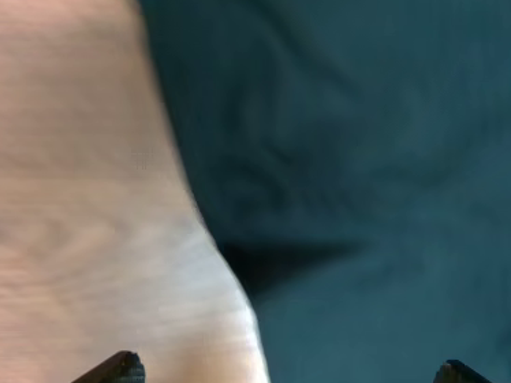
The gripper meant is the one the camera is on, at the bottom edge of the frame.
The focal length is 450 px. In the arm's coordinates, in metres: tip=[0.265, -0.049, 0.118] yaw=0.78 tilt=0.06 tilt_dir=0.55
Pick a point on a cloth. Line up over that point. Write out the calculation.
Cloth: at (448, 127)
Where the gripper would land: (274, 166)
Offset right in the picture ~ 0.082 m
Offset up in the picture ~ 0.017 m
Picture right, in the arm's axes = (cos(yaw), sin(yaw)) = (cos(0.78), sin(0.78)) = (0.711, 0.703)
Picture up, in the arm's axes = (-sin(yaw), cos(yaw)) = (-0.703, 0.711)
Move = offset right * picture right + offset up * picture up = 0.082 * (0.711, 0.703) + 0.017 * (-0.703, 0.711) = (0.046, 0.070) m
New position = tip + move = (0.265, -0.049) + (0.046, 0.070) = (0.311, 0.021) m
Distance to move = sqrt(0.046**2 + 0.070**2) = 0.084 m
Lined up to begin with (within 0.02 m)? 0.084 >= 0.02, so no
